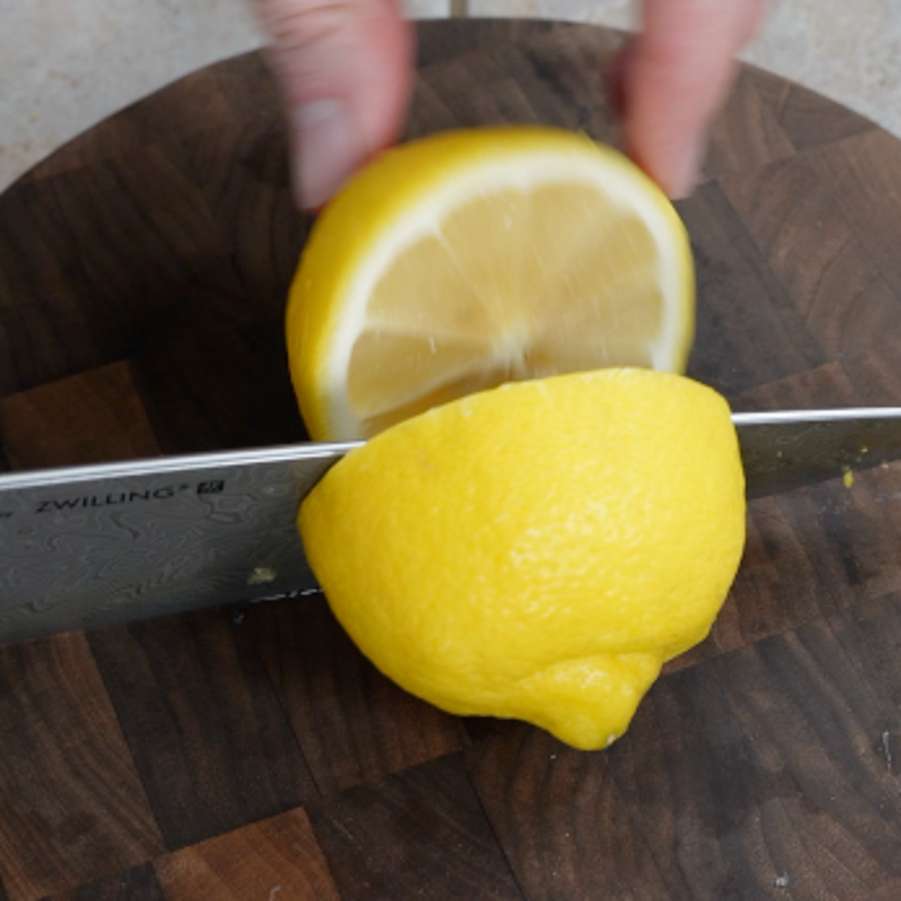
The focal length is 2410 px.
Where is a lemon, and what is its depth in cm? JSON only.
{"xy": [538, 546], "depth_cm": 35.9}
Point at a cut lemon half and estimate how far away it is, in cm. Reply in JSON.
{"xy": [484, 273], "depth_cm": 39.0}
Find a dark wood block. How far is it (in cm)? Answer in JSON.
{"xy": [499, 852], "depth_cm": 38.2}
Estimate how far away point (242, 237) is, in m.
0.440
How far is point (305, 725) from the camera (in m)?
0.392
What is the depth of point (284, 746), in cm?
39.0
